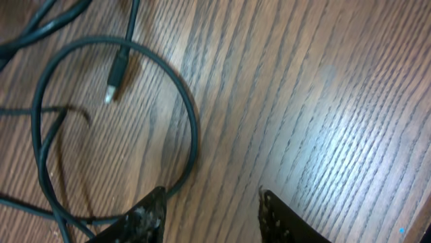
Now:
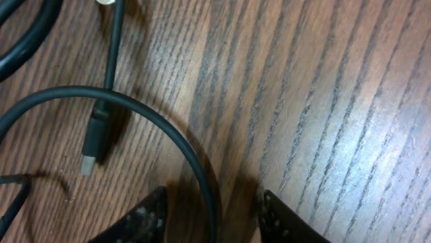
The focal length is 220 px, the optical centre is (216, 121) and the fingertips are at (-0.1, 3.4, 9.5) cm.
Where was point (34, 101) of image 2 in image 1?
[76, 45]
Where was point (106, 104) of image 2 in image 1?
[126, 50]
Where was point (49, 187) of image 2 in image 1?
[75, 117]
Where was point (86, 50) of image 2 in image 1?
[108, 16]
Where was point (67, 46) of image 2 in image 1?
[94, 13]
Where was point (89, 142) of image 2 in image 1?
[114, 75]
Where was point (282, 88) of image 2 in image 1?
[244, 49]
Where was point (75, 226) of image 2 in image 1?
[93, 146]
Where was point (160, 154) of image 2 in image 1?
[159, 93]
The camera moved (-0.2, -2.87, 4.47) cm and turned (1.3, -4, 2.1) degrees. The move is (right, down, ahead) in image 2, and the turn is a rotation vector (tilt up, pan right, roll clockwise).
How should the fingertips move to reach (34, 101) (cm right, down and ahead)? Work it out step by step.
Match in image 1: (76, 45)
Lens distortion: small
Without the rotation = (76, 45) rotated by (-1.3, 4, -2.1) degrees = (95, 58)
Disparity in x = 95 − 34 = 61 px
Pixels from centre = 95 − 216 = -121 px
Depth = (focal length × move right − pixels from centre × move ahead) ÷ disparity = (220 × (-0.2) − (-121) × 4.47) ÷ 61 = (-44 − (-540.87)) ÷ 61 = 496.87 ÷ 61 = 8.1 cm
Right of the camera ≈ -6.9 cm
Down from the camera ≈ -0.8 cm
Offset = (right, down, depth) − fingertips = (-6.9, -0.8, 8.1) − (-0.1, 3.4, 9.5) = (-6.8, -4.2, -1.4) cm
Between the fingers? no
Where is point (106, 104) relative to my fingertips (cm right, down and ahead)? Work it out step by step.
Match in image 1: (126, 50)
Lens distortion: small
Without the rotation = (126, 50) rotated by (-1.3, 4, -2.1) degrees = (142, 60)
Disparity in y = 60 − 104 = -44 px
Pixels from centre = 60 − 121 = -61 px
Depth = (focal length × move down − pixels from centre × move ahead) ÷ disparity = (220 × (-2.87) − (-61) × 4.47) ÷ (-44) = (-631.4 − (-272.67)) ÷ (-44) = -358.73 ÷ (-44) = 8.2 cm
Right of the camera = (x − centre x) × depth ÷ focal length = (106 − 216) × 8.2 ÷ 220 = -4.1 cm
Down from the camera = (y − centre y) × depth ÷ focal length = (104 − 121) × 8.2 ÷ 220 = -0.6 cm
Offset = (right, down, depth) − fingertips = (-4.1, -0.6, 8.2) − (-0.1, 3.4, 9.5) = (-4.0, -4.0, -1.3) cm
Between the fingers? no
